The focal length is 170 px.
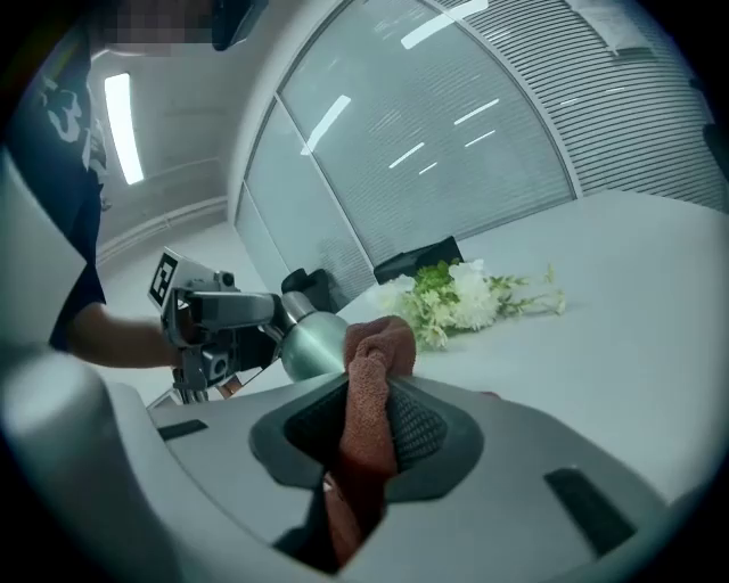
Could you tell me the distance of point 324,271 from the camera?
142.7cm

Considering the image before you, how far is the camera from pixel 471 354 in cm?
15.7

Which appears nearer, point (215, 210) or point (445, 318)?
point (445, 318)

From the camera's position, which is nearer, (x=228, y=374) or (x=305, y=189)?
(x=228, y=374)

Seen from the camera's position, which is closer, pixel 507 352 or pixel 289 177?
pixel 507 352

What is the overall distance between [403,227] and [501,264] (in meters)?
0.65

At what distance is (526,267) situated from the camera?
0.750 feet

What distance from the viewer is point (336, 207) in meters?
1.06

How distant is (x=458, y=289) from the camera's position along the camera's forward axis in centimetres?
18.9

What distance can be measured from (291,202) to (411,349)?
1.57 metres

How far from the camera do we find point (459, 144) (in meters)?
0.53

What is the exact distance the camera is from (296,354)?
12.8cm

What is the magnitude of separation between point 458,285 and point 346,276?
1155mm

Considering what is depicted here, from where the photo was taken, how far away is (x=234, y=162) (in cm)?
154.8

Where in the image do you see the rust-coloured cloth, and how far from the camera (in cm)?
(373, 383), 9.0 cm

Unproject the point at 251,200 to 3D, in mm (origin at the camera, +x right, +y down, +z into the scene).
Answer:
(-1386, -1058, 1694)

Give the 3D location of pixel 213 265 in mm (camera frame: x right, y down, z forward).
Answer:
(-2404, -373, 2158)

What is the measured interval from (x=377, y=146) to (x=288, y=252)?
1315 mm
